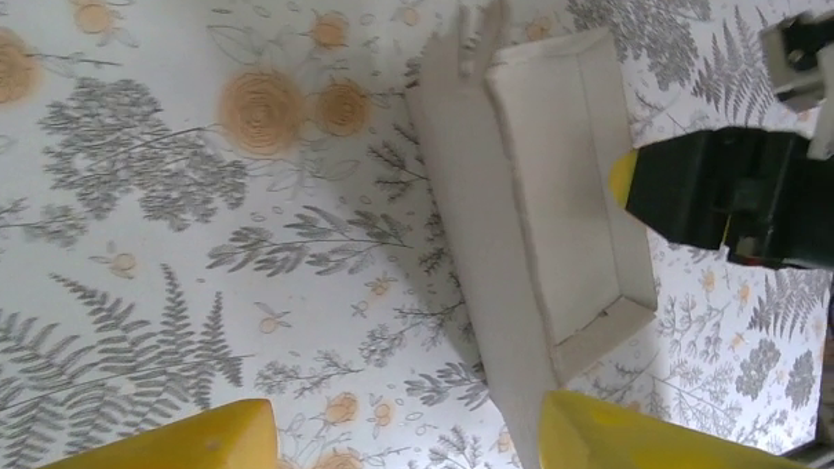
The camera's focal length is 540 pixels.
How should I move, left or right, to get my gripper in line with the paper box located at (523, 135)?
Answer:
From what I can see, right.
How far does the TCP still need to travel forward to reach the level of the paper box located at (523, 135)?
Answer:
The paper box located at (523, 135) is 0.258 metres ahead.
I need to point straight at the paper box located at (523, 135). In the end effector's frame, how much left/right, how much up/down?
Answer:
Aligning the claw with the paper box located at (523, 135) in the end effector's frame takes 0.076 metres to the right and 0.024 metres down.
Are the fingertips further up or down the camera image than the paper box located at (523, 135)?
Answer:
The fingertips are further down in the camera image.
